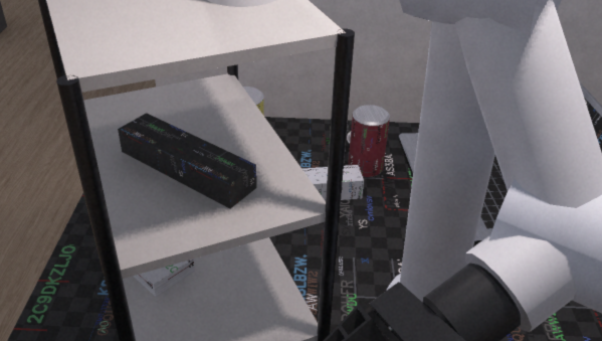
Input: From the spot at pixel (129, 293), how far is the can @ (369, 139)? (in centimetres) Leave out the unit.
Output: 47.6
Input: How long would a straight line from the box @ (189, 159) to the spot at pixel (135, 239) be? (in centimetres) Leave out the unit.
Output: 11.4
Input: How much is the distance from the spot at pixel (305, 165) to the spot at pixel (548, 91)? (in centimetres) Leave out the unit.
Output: 77.0
